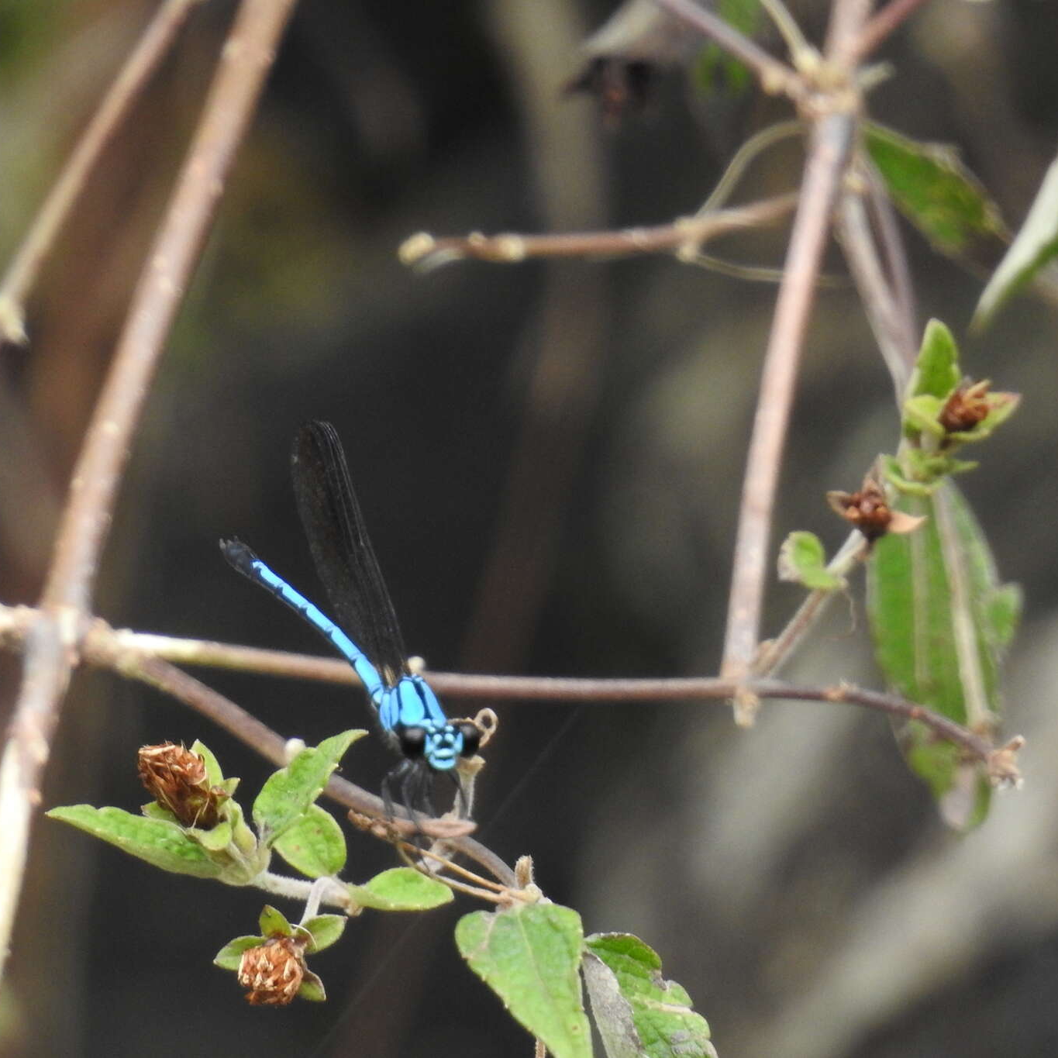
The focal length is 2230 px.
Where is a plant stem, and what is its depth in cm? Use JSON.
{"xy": [452, 683], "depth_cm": 20.2}
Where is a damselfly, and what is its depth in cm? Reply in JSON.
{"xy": [361, 619], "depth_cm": 23.6}
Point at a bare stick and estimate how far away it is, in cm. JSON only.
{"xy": [780, 392], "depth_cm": 21.5}
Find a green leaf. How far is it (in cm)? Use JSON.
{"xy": [941, 638], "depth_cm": 23.4}
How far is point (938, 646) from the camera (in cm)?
23.4
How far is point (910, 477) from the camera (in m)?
0.200
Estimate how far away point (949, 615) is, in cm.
23.4
